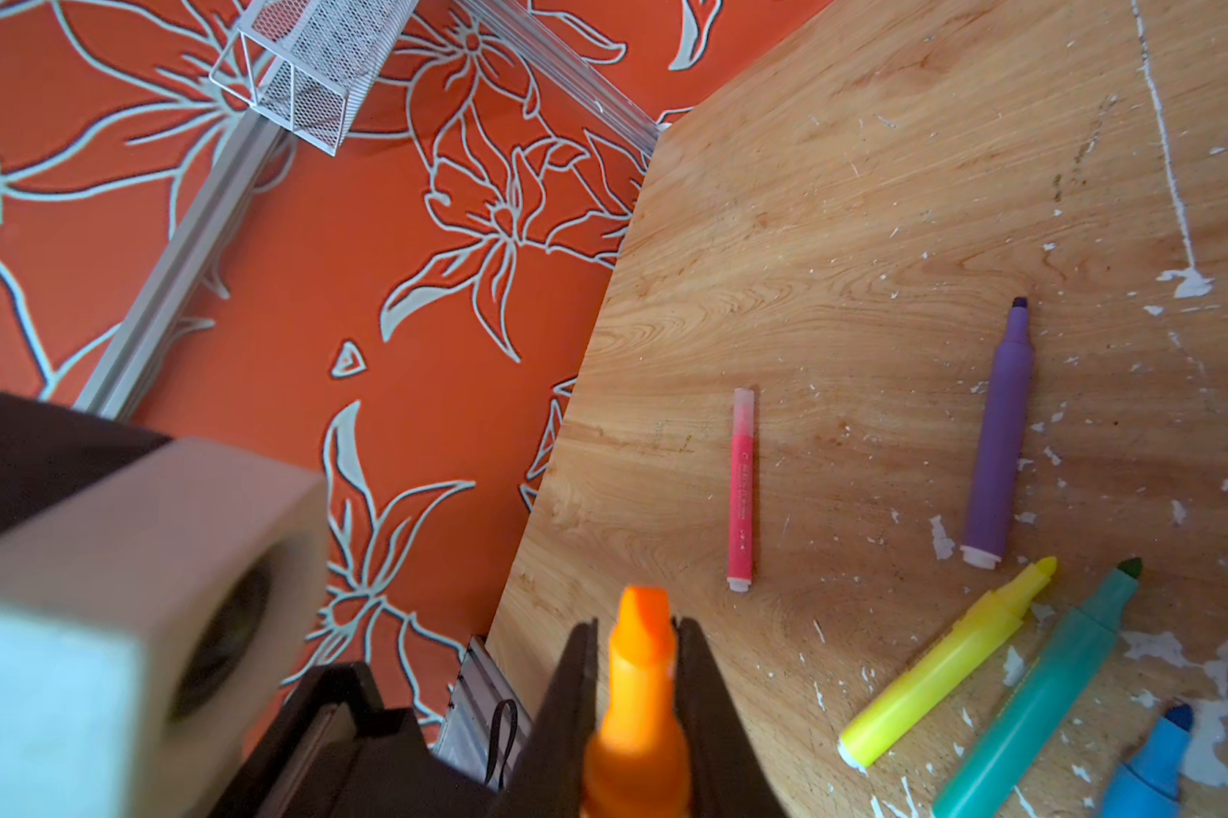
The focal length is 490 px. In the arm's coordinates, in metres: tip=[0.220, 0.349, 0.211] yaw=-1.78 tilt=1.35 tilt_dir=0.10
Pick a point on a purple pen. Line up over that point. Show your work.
Purple pen: pixel (999, 434)
Spot straight below the gripper: (641, 648)
Gap right in the picture ≈ 0.029 m
Gap up in the picture ≈ 0.105 m
Picture right, in the arm's axes = (cos(yaw), sin(yaw)) = (cos(-1.78), sin(-1.78)) = (-0.208, -0.978)
Picture up, in the arm's axes = (-sin(yaw), cos(yaw)) = (0.978, -0.208)
Move = gap right × picture right + gap up × picture up = 0.029 × (-0.208, -0.978) + 0.105 × (0.978, -0.208) = (0.097, -0.050) m
Target = tip + move = (0.220, 0.349) + (0.097, -0.050) = (0.317, 0.299) m
Length of the move = √(0.097² + (-0.050)²) = 0.109 m
Lined up already (within 0.02 m)? 0.109 ≥ 0.02, so no
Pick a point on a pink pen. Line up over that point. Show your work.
Pink pen: pixel (741, 488)
Spot straight below the gripper: (641, 648)
Gap right in the picture ≈ -0.123 m (measured in the arm's xy plane; from this camera angle, the point appears right of the landing spot)
Gap up in the picture ≈ 0.145 m
Picture right, in the arm's axes = (cos(yaw), sin(yaw)) = (cos(-1.78), sin(-1.78)) = (-0.208, -0.978)
Picture up, in the arm's axes = (-sin(yaw), cos(yaw)) = (0.978, -0.208)
Move = gap right × picture right + gap up × picture up = -0.123 × (-0.208, -0.978) + 0.145 × (0.978, -0.208) = (0.167, 0.090) m
Target = tip + move = (0.220, 0.349) + (0.167, 0.090) = (0.387, 0.439) m
Length of the move = √(0.167² + 0.090²) = 0.190 m
Lined up already (within 0.02 m)? 0.190 ≥ 0.02, so no
